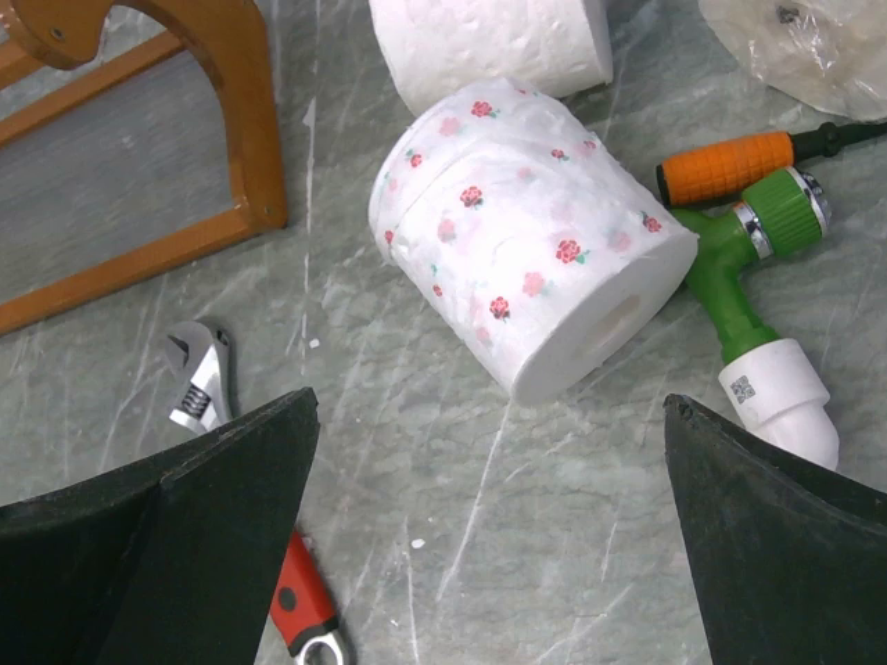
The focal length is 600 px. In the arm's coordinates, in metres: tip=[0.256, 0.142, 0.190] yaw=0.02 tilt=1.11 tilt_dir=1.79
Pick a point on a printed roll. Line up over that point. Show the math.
Printed roll: at (455, 42)
Where the gripper would land: (626, 429)
Offset right in the image ≈ -0.058 m
Offset up in the image ≈ 0.182 m
Image right, in the arm's axes = (cos(yaw), sin(yaw)) = (cos(0.02), sin(0.02)) = (1.000, 0.020)
Image up, in the arm's axes = (-sin(yaw), cos(yaw)) = (-0.020, 1.000)
Move = offset right × image right + offset up × image up = -0.058 × (1.000, 0.020) + 0.182 × (-0.020, 1.000) = (-0.062, 0.181) m
New position = tip + move = (0.256, 0.142) + (-0.062, 0.181) = (0.194, 0.323) m
Length of the move = √((-0.062)² + 0.181²) = 0.191 m
Lined up already (within 0.02 m)? 0.191 ≥ 0.02, so no
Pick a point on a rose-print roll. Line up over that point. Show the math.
Rose-print roll: at (539, 248)
Where the gripper would land: (626, 429)
Offset right in the image ≈ -0.011 m
Offset up in the image ≈ 0.065 m
Image right, in the arm's axes = (cos(yaw), sin(yaw)) = (cos(0.02), sin(0.02)) = (1.000, 0.020)
Image up, in the arm's axes = (-sin(yaw), cos(yaw)) = (-0.020, 1.000)
Move = offset right × image right + offset up × image up = -0.011 × (1.000, 0.020) + 0.065 × (-0.020, 1.000) = (-0.012, 0.065) m
New position = tip + move = (0.256, 0.142) + (-0.012, 0.065) = (0.244, 0.207) m
Length of the move = √((-0.012)² + 0.065²) = 0.066 m
Lined up already (within 0.02 m)? 0.066 ≥ 0.02, so no
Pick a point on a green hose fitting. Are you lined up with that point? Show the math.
Green hose fitting: at (776, 222)
Where the gripper would land: (626, 429)
Offset right in the image ≈ 0.079 m
Offset up in the image ≈ 0.090 m
Image right, in the arm's axes = (cos(yaw), sin(yaw)) = (cos(0.02), sin(0.02)) = (1.000, 0.020)
Image up, in the arm's axes = (-sin(yaw), cos(yaw)) = (-0.020, 1.000)
Move = offset right × image right + offset up × image up = 0.079 × (1.000, 0.020) + 0.090 × (-0.020, 1.000) = (0.077, 0.092) m
New position = tip + move = (0.256, 0.142) + (0.077, 0.092) = (0.333, 0.234) m
Length of the move = √(0.077² + 0.092²) = 0.120 m
Lined up (within 0.02 m)? 0.120 ≥ 0.02, so no
